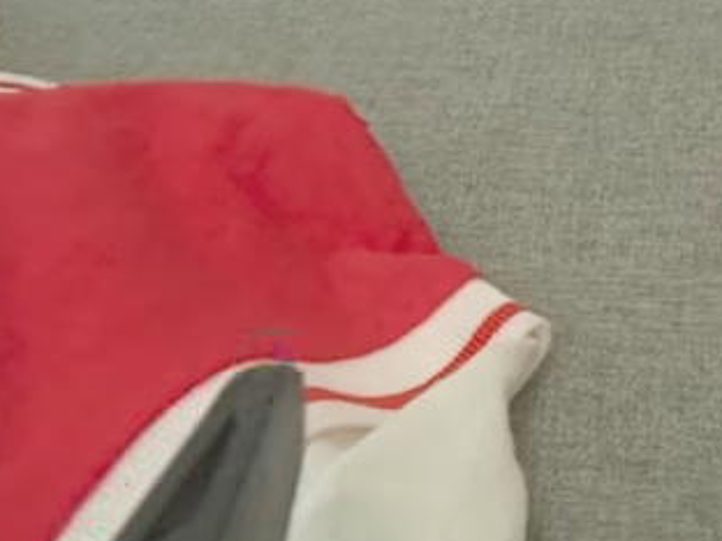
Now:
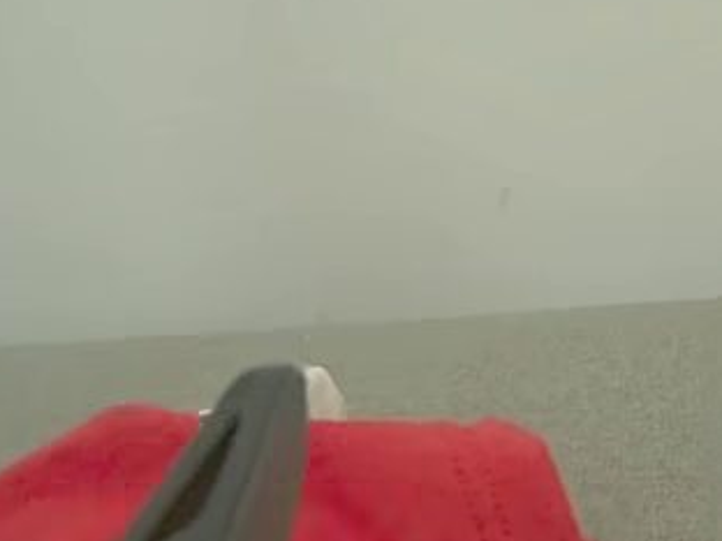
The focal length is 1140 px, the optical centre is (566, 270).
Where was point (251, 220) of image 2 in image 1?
out of view
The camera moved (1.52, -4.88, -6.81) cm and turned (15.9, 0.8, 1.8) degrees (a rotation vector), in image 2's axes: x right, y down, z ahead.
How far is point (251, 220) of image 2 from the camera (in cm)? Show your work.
Match in image 1: out of view, so can't triangulate
Depth ≈ 63.2 cm
